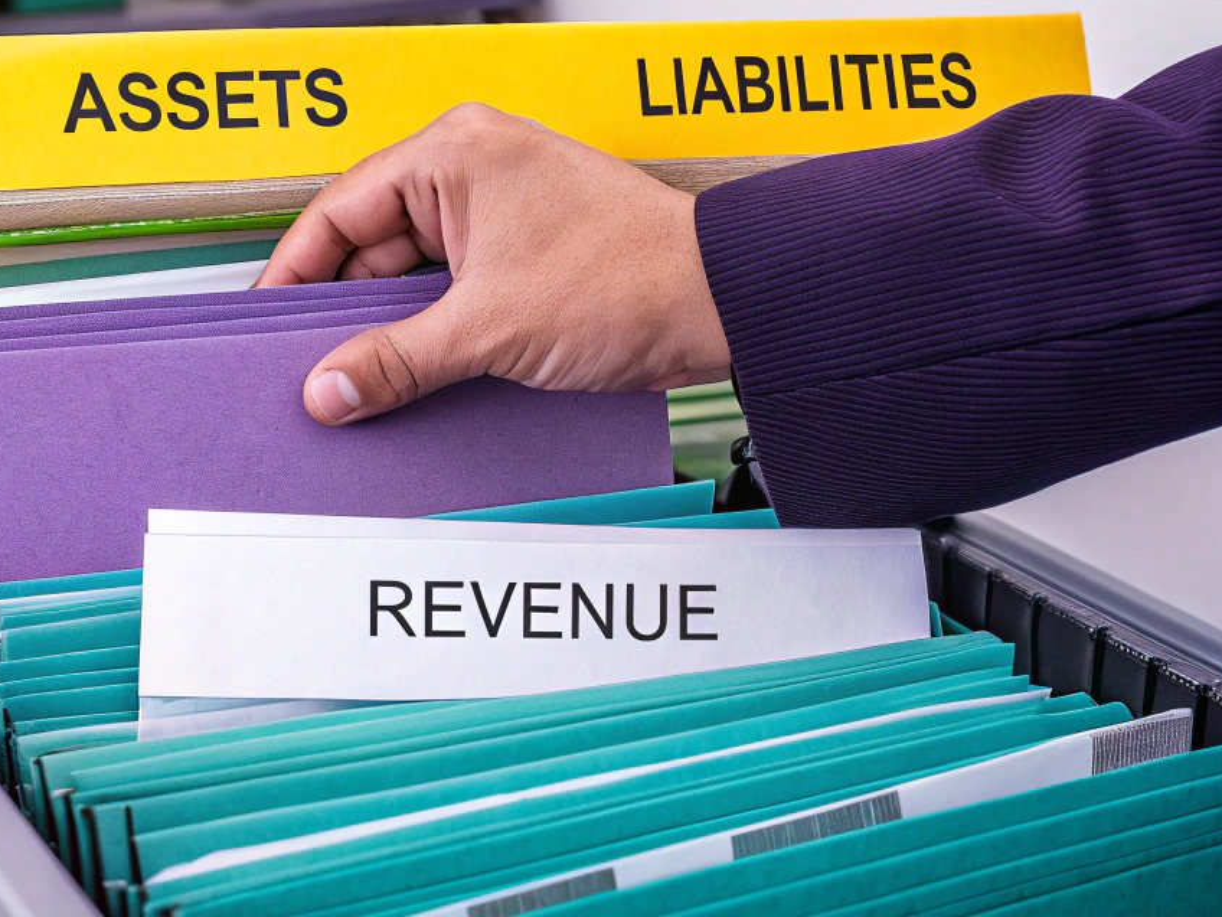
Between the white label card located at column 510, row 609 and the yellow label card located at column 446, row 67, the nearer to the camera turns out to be the white label card.
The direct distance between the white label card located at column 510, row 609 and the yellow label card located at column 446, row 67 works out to 218 millimetres.
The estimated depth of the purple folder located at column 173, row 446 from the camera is 637 millimetres.
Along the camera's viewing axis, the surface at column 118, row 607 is 612 millimetres out.
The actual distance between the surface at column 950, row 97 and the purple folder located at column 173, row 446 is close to 323 millimetres.
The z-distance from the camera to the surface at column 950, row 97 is 787 millimetres.
